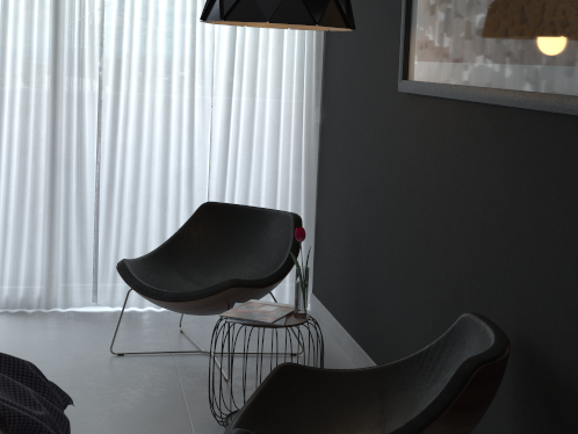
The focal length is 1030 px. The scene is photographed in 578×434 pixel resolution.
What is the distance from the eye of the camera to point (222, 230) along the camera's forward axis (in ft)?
17.5

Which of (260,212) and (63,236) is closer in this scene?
(260,212)

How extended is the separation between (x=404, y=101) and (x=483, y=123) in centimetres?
92

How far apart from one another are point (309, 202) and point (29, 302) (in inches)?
64.4

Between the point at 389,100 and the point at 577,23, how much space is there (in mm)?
1827

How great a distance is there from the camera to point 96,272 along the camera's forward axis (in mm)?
5779

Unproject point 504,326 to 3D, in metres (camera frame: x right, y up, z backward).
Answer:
(0.67, -0.34, -3.20)

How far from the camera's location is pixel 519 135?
122 inches

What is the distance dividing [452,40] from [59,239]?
2874mm

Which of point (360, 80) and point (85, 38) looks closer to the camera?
point (360, 80)

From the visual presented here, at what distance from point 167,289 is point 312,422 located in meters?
1.92

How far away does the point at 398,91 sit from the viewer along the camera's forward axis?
4.25 meters

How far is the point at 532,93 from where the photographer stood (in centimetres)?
292

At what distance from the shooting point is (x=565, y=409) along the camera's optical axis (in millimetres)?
2777

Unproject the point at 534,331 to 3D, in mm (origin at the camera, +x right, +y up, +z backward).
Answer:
(717, -333, -2979)

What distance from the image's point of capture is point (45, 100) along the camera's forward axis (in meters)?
5.62

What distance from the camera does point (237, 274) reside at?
516 cm

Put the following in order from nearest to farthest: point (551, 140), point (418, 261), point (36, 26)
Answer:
1. point (551, 140)
2. point (418, 261)
3. point (36, 26)

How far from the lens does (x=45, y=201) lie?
224 inches

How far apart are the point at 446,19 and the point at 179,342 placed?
232 cm

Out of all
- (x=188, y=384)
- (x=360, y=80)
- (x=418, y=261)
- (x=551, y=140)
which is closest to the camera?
(x=551, y=140)

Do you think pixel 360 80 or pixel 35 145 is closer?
pixel 360 80

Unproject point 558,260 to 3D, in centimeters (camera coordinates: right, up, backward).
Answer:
(75, -12, -282)
